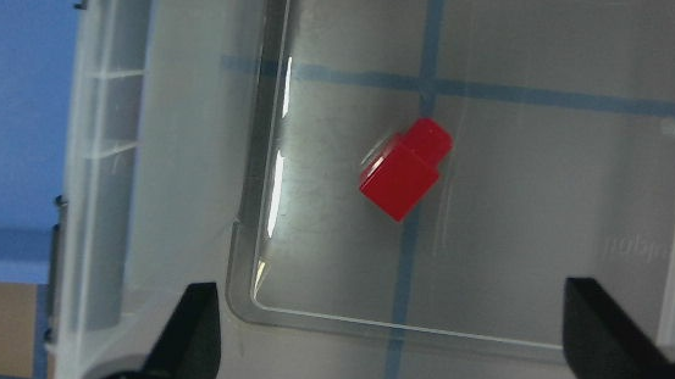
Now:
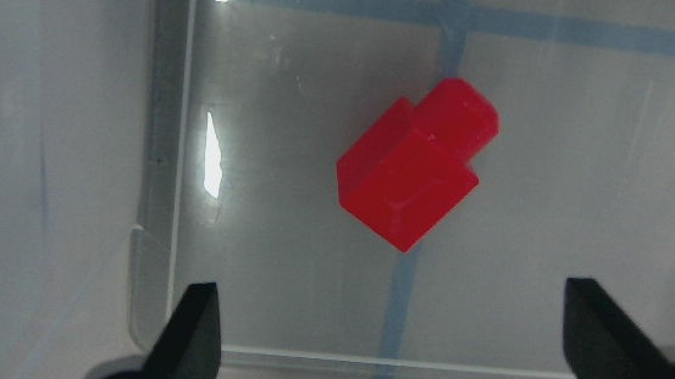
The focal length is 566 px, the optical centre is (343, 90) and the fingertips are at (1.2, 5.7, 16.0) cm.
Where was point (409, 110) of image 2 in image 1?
[400, 137]
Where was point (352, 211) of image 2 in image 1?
[368, 196]
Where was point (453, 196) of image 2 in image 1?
[425, 184]
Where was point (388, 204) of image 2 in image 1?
[388, 191]
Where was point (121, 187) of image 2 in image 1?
[233, 188]
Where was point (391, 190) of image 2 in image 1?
[389, 183]
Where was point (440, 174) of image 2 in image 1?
[417, 172]
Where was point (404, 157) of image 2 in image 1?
[396, 161]
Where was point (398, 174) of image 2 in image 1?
[393, 171]
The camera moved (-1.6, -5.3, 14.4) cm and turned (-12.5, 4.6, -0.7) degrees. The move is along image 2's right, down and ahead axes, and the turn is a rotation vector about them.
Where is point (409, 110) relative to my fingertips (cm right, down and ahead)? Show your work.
Match in image 1: (400, 137)
Lens distortion: small
Corrected for the turn = (400, 137) rotated by (12.5, -4.6, 0.7) degrees = (355, 13)
Shift in y = 13 - 110 = -97 px
Pixels from centre = 13 - 90 = -77 px
Depth = (focal length × move down - pixels from centre × move ahead) / shift = (566 × (-5.3) - (-77) × 14.4) / (-97) = (-2999.8 - (-1108.8)) / (-97) = -1891 / (-97) = 19.5 cm
Right of the camera = (x - centre x) × depth / focal length = (409 - 343) × 19.5 / 566 = 2.3 cm
Down from the camera = (y - centre y) × depth / focal length = (110 - 90) × 19.5 / 566 = 0.7 cm
From the fingertips = (right, down, depth) - fingertips = (2.3, 0.7, 19.5) - (1.2, 5.7, 16.0) = (1.1, -5.0, 3.5) cm
Would closing now pinch that exact spot? no
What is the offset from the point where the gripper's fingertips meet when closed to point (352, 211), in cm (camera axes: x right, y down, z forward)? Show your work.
Match in image 1: (368, 196)
Lens distortion: small
Corrected for the turn = (368, 196) rotated by (12.5, -4.6, 0.7) degrees = (322, 71)
Shift in y = 71 - 211 = -140 px
Pixels from centre = 71 - 90 = -19 px
Depth = (focal length × move down - pixels from centre × move ahead) / shift = (566 × (-5.3) - (-19) × 14.4) / (-140) = (-2999.8 - (-273.6)) / (-140) = -2726.2 / (-140) = 19.5 cm
Right of the camera = (x - centre x) × depth / focal length = (352 - 343) × 19.5 / 566 = 0.3 cm
Down from the camera = (y - centre y) × depth / focal length = (211 - 90) × 19.5 / 566 = 4.2 cm
From the fingertips = (right, down, depth) - fingertips = (0.3, 4.2, 19.5) - (1.2, 5.7, 16.0) = (-0.9, -1.5, 3.5) cm
Would closing now pinch that exact spot? no
